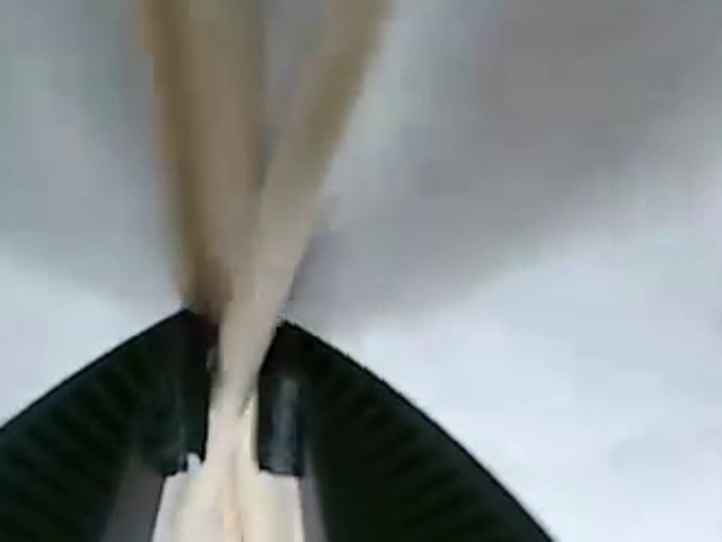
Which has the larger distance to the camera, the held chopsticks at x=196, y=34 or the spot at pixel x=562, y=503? The spot at pixel x=562, y=503.
